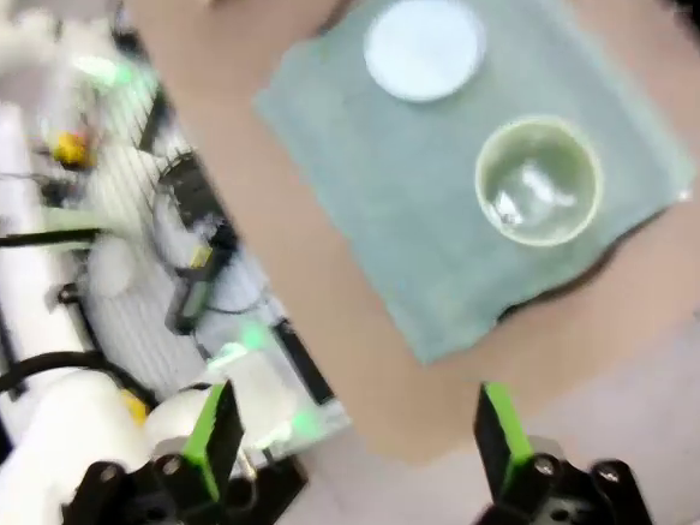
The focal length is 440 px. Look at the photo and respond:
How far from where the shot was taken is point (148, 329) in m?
0.798

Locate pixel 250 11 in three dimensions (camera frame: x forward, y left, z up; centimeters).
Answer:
(52.6, 13.8, 34.9)

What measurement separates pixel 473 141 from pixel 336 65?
0.608 ft

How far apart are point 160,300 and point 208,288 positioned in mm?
142

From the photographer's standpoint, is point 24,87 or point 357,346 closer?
point 357,346

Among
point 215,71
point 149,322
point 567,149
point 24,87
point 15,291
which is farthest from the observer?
point 24,87

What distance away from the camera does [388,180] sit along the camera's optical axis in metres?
0.467

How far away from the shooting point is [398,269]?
1.547ft

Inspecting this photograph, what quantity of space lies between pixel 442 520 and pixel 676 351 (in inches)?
41.27

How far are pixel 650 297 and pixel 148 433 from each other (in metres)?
0.604

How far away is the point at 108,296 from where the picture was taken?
76.7 cm

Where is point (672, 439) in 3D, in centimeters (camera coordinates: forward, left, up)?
(113.4, -113.0, -61.0)

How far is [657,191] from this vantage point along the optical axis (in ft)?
1.179

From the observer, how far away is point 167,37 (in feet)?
1.899

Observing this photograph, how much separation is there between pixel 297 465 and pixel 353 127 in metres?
1.426

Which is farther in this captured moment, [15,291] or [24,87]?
[24,87]

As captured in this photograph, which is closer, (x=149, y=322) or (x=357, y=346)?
(x=357, y=346)

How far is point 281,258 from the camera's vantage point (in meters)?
0.525

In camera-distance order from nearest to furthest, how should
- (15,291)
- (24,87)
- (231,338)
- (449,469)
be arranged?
(231,338) → (15,291) → (449,469) → (24,87)

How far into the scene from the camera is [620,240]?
374 mm

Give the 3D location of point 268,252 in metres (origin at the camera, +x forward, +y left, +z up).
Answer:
(0.532, 0.101, 0.012)

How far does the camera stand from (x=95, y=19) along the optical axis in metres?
1.834

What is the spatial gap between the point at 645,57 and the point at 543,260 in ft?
0.862
